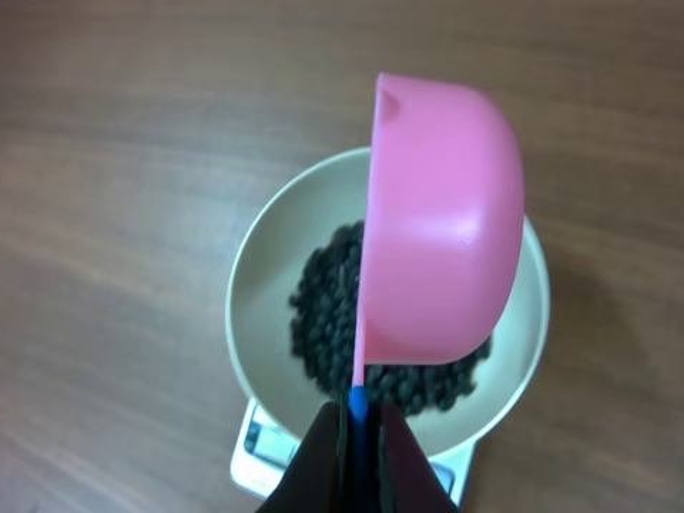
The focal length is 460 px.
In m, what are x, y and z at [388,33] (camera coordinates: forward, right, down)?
(0.403, 0.041, -0.196)

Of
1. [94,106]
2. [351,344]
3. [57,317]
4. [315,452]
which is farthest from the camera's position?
[94,106]

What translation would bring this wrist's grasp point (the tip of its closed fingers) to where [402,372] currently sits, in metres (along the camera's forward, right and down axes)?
(0.174, 0.032, 0.033)

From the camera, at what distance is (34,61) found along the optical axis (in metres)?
0.53

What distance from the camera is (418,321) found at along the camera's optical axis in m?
0.09

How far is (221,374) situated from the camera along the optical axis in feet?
1.19

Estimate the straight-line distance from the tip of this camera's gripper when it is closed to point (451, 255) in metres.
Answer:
0.04

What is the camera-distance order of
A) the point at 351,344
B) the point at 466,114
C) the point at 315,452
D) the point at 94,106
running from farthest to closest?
the point at 94,106, the point at 351,344, the point at 466,114, the point at 315,452

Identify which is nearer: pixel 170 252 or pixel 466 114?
pixel 466 114

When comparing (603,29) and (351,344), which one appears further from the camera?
(603,29)

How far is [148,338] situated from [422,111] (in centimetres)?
35.6

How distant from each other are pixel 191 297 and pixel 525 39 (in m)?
0.34

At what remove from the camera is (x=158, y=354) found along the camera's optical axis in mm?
382

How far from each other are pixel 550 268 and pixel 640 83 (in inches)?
6.16

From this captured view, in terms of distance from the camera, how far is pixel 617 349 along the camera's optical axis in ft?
0.94

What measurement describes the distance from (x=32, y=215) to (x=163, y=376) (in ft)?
0.76

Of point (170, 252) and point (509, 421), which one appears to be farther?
point (170, 252)

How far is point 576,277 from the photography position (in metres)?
0.31

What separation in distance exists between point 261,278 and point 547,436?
0.674 ft

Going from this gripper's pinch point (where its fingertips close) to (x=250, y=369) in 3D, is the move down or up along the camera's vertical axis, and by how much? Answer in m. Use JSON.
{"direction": "down", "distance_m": 0.026}

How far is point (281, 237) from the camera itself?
28.3 cm

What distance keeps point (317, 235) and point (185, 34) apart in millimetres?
306

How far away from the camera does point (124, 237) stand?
16.70 inches

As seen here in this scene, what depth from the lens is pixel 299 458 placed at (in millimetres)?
69

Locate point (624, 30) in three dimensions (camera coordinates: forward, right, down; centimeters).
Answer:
(34.2, 21.7, -17.4)

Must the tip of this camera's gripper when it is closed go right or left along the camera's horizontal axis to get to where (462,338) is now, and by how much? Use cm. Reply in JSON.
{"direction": "right", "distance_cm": 2.0}

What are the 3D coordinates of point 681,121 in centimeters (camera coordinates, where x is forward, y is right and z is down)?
(31.3, 24.0, -9.5)
